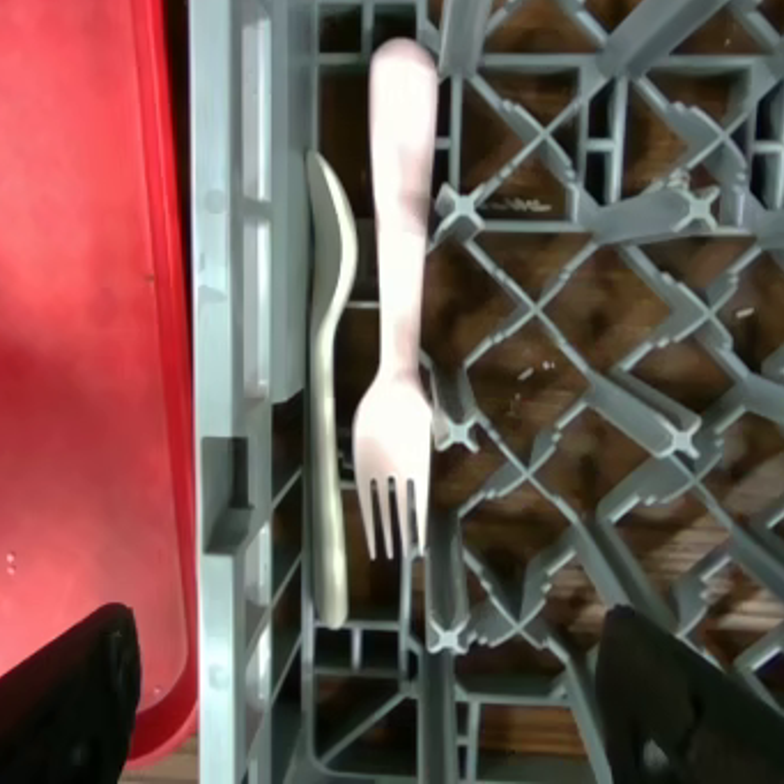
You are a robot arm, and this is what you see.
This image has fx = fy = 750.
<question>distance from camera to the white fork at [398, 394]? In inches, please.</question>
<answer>9.0</answer>
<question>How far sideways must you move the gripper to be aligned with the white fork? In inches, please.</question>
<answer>0.3 right</answer>
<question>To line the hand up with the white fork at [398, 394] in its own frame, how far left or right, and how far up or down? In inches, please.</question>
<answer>0.3 right, then 1.2 down</answer>
